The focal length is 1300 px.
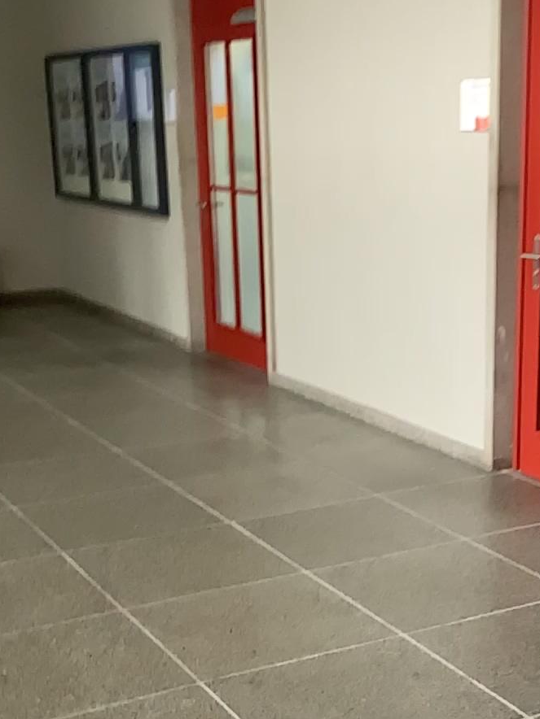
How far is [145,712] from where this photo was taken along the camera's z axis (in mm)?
3564

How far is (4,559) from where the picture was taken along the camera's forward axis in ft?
15.8

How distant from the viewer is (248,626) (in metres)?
4.12

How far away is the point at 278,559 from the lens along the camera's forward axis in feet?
15.4
